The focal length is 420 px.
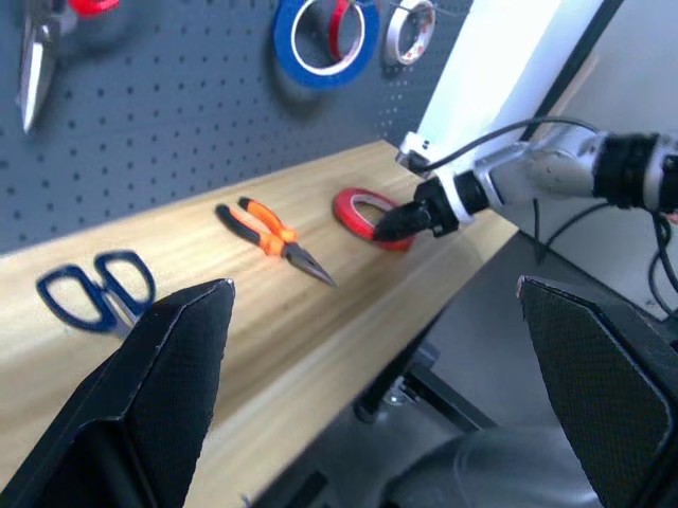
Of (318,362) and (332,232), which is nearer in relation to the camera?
(318,362)

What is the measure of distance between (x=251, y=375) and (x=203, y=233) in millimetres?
177

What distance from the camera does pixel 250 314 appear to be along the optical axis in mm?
386

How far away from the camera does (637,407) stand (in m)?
0.064

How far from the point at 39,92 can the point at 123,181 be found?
0.124 metres

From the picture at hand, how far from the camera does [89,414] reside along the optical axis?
0.191ft

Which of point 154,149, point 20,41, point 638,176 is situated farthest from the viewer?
point 154,149

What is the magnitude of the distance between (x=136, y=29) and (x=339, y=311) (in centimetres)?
30.0

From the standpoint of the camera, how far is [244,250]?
1.464 ft

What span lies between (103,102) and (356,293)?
291 mm

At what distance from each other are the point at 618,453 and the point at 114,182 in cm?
42.7

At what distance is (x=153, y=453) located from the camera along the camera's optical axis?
0.064 m

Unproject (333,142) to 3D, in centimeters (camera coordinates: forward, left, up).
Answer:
(64.2, 0.5, 17.5)

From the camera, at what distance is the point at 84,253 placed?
379 millimetres

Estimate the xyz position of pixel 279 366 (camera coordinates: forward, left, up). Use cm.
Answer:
(35.6, 4.9, -9.5)

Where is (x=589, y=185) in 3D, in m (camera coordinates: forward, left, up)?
(0.373, -0.230, 0.064)

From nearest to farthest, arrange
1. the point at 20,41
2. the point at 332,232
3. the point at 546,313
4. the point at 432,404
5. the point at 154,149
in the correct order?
the point at 546,313, the point at 20,41, the point at 154,149, the point at 332,232, the point at 432,404

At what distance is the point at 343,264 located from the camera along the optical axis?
47.8 cm

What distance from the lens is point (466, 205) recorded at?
0.459 meters

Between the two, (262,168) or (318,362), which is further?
(262,168)

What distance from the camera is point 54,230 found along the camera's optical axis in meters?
0.375

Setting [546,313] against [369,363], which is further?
[369,363]

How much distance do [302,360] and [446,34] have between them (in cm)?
61.0
